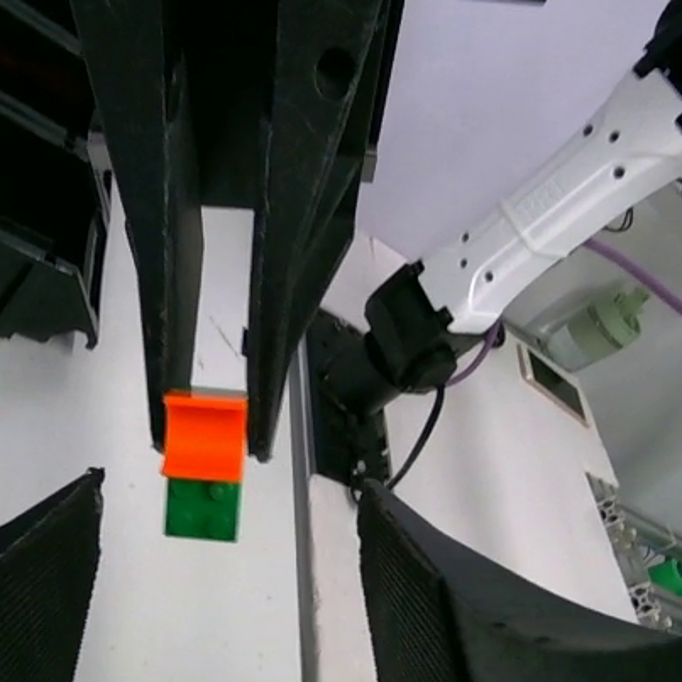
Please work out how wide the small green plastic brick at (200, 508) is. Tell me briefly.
1.5 cm wide.
